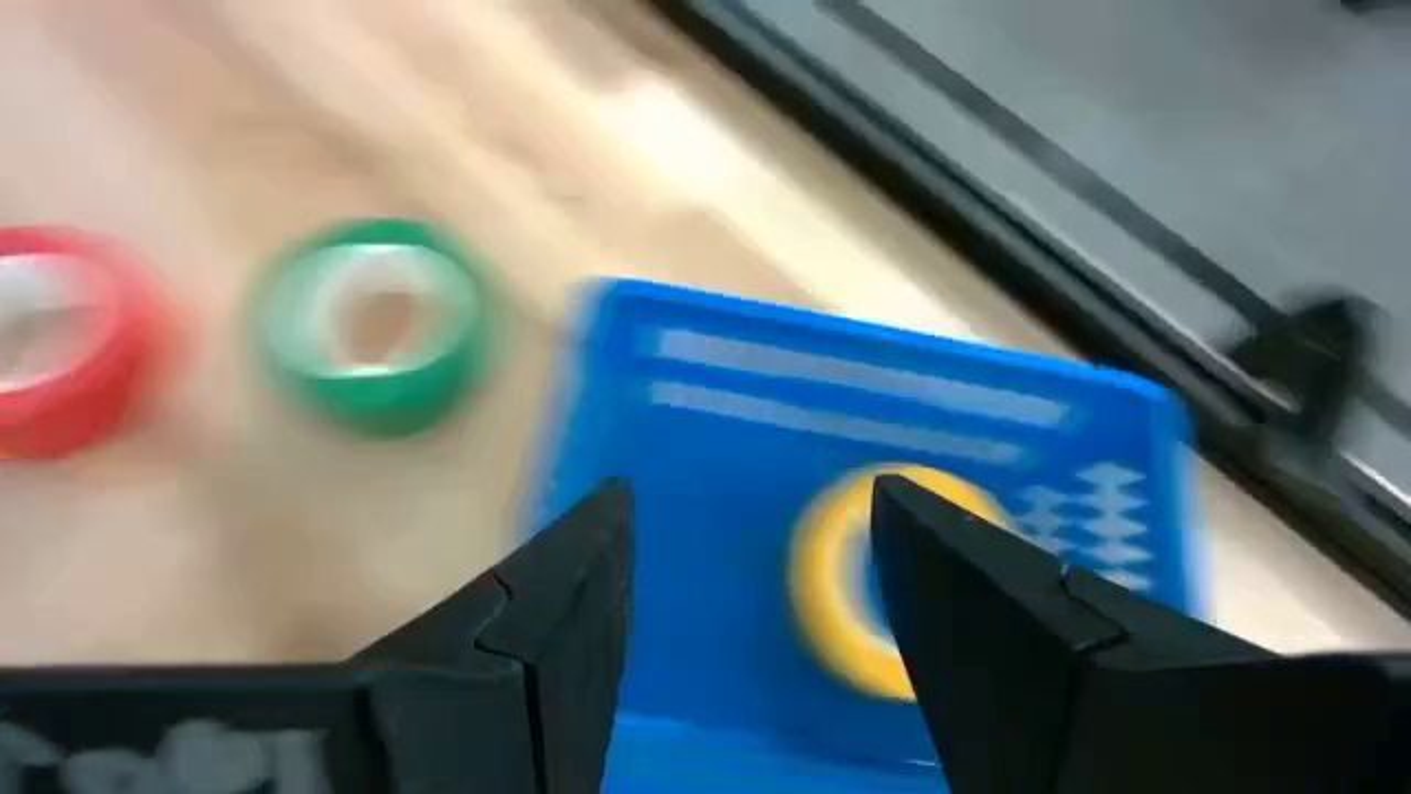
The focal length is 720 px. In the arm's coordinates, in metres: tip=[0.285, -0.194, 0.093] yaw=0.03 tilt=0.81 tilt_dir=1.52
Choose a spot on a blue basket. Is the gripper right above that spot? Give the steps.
Blue basket: pixel (737, 398)
Spot straight below the gripper: (709, 621)
Gap right in the image ≈ 0.007 m
Gap up in the image ≈ 0.064 m
Image right, in the arm's axes = (cos(yaw), sin(yaw)) = (cos(0.03), sin(0.03)) = (1.000, 0.030)
Image up, in the arm's axes = (-sin(yaw), cos(yaw)) = (-0.030, 1.000)
Move = gap right × image right + gap up × image up = 0.007 × (1.000, 0.030) + 0.064 × (-0.030, 1.000) = (0.005, 0.064) m
Goal = tip + move = (0.285, -0.194) + (0.005, 0.064) = (0.290, -0.130) m
Length of the move = √(0.005² + 0.064²) = 0.064 m
Lined up (within 0.02 m)? 0.064 ≥ 0.02, so no
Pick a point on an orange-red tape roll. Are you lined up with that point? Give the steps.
Orange-red tape roll: pixel (71, 389)
Spot straight below the gripper: (709, 621)
Gap right in the image ≈ -0.169 m
Gap up in the image ≈ 0.049 m
Image right, in the arm's axes = (cos(yaw), sin(yaw)) = (cos(0.03), sin(0.03)) = (1.000, 0.030)
Image up, in the arm's axes = (-sin(yaw), cos(yaw)) = (-0.030, 1.000)
Move = gap right × image right + gap up × image up = -0.169 × (1.000, 0.030) + 0.049 × (-0.030, 1.000) = (-0.170, 0.044) m
Goal = tip + move = (0.285, -0.194) + (-0.170, 0.044) = (0.115, -0.150) m
Length of the move = √((-0.170)² + 0.044²) = 0.176 m
Lined up (within 0.02 m)? 0.176 ≥ 0.02, so no
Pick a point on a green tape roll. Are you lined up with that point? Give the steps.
Green tape roll: pixel (375, 298)
Spot straight below the gripper: (709, 621)
Gap right in the image ≈ -0.108 m
Gap up in the image ≈ 0.096 m
Image right, in the arm's axes = (cos(yaw), sin(yaw)) = (cos(0.03), sin(0.03)) = (1.000, 0.030)
Image up, in the arm's axes = (-sin(yaw), cos(yaw)) = (-0.030, 1.000)
Move = gap right × image right + gap up × image up = -0.108 × (1.000, 0.030) + 0.096 × (-0.030, 1.000) = (-0.111, 0.093) m
Goal = tip + move = (0.285, -0.194) + (-0.111, 0.093) = (0.174, -0.101) m
Length of the move = √((-0.111)² + 0.093²) = 0.145 m
Lined up (within 0.02 m)? 0.145 ≥ 0.02, so no
